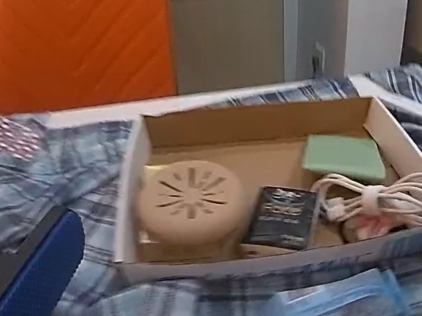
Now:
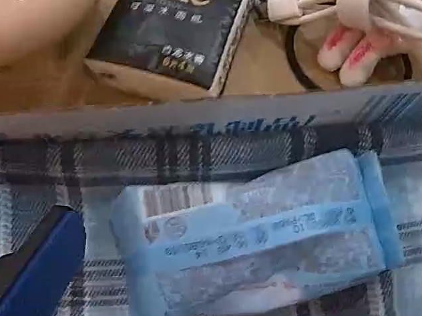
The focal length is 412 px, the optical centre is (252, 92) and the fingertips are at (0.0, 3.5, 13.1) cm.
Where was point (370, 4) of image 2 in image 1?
[377, 202]
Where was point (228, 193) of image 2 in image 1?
[325, 287]
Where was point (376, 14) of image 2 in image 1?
[381, 206]
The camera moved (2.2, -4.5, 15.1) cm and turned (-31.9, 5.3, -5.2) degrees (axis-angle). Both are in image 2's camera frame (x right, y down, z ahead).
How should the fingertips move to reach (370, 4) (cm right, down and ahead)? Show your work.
In image 1: (377, 202)
Lens distortion: too large to triangulate
Estimated depth ≈ 13.7 cm
Right of the camera ≈ 4.1 cm
Down from the camera ≈ -3.1 cm
From the fingertips = (right, down, depth) - fingertips = (4.1, -3.1, 13.7) - (0.0, 3.5, 13.1) = (4.1, -6.6, 0.6) cm
If I closed now, would that point be between the fingertips? no
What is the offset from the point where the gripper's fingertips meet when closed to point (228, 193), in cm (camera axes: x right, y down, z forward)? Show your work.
In image 1: (325, 287)
Lens distortion: too large to triangulate
Estimated depth ≈ 10.7 cm
Right of the camera = (x - centre x) · depth / focal length = (228 - 252) · 10.7 / 412 = -0.6 cm
Down from the camera = (y - centre y) · depth / focal length = (193 - 92) · 10.7 / 412 = 2.6 cm
From the fingertips = (right, down, depth) - fingertips = (-0.6, 2.6, 10.7) - (0.0, 3.5, 13.1) = (-0.6, -0.9, -2.4) cm
If I closed now, would that point be between the fingertips? maybe
